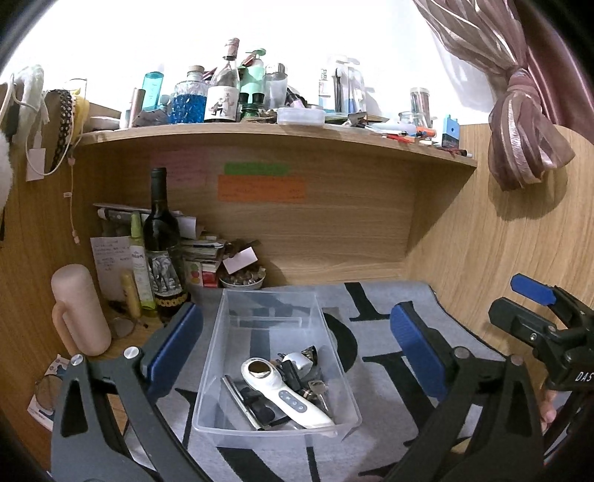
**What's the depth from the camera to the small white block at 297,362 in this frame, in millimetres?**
279 millimetres

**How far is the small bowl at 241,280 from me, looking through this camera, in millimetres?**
473 millimetres

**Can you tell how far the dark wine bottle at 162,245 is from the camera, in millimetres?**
329 millimetres

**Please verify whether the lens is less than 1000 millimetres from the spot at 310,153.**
Yep

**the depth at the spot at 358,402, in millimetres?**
246 millimetres

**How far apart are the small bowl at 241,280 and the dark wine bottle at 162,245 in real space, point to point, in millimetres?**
194 millimetres

